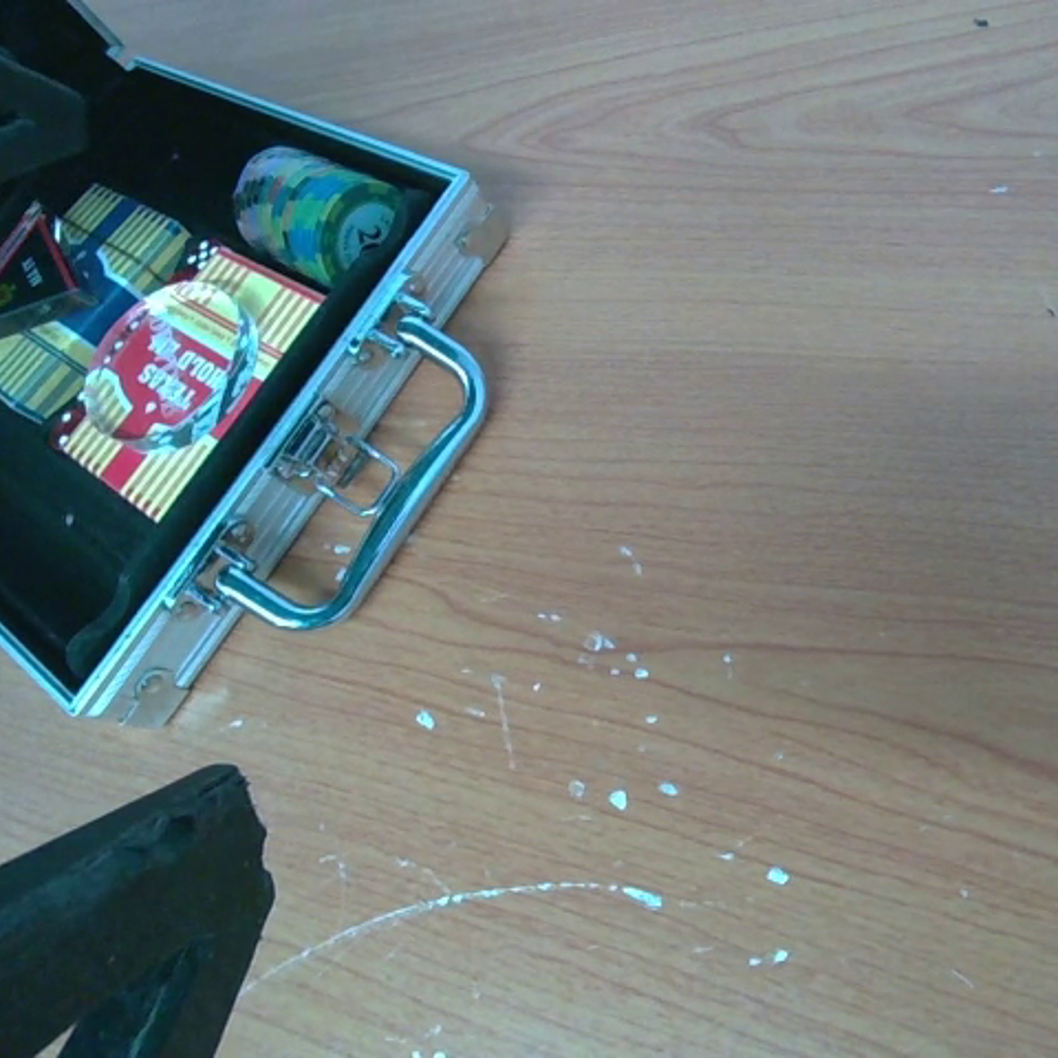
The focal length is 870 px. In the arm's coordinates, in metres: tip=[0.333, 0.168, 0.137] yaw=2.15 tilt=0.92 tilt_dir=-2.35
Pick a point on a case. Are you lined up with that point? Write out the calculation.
Case: at (115, 600)
Going straight down, the gripper lands at: (820, 859)
Error right in the picture ≈ -0.197 m
Error up in the picture ≈ 0.071 m
Picture right, in the arm's axes = (cos(yaw), sin(yaw)) = (cos(2.15), sin(2.15)) = (-0.547, 0.837)
Picture up, in the arm's axes = (-sin(yaw), cos(yaw)) = (-0.837, -0.547)
Move = error right · picture right + error up · picture up = -0.197 · (-0.547, 0.837) + 0.071 · (-0.837, -0.547) = (0.048, -0.204) m
Target = tip + move = (0.333, 0.168) + (0.048, -0.204) = (0.381, -0.036) m
Length of the move = √(0.048² + (-0.204)²) = 0.210 m
Lined up (within 0.02 m)? 0.210 ≥ 0.02, so no
